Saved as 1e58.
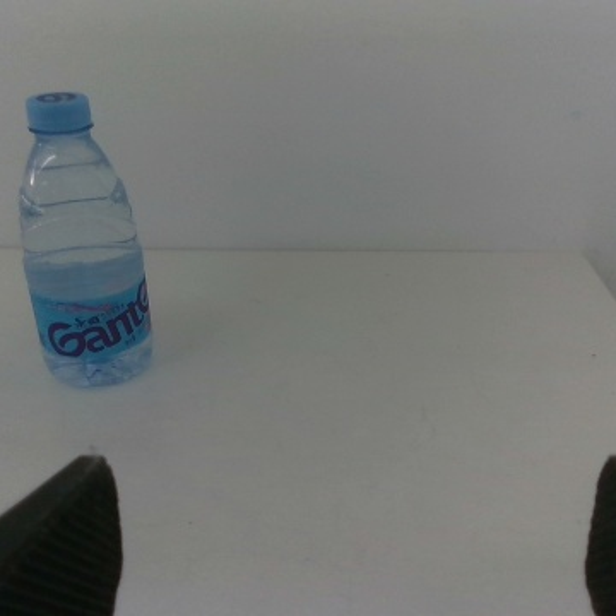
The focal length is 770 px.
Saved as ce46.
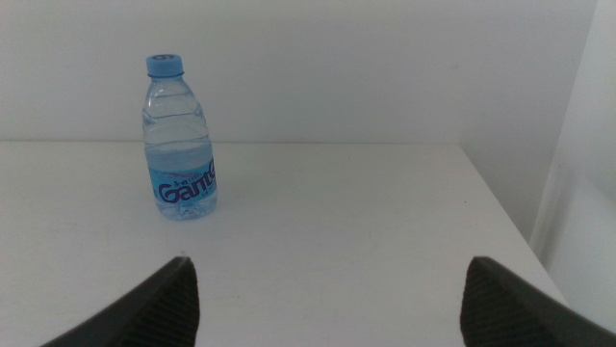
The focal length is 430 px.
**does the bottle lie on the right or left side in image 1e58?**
left

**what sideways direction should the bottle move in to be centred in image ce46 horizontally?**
right

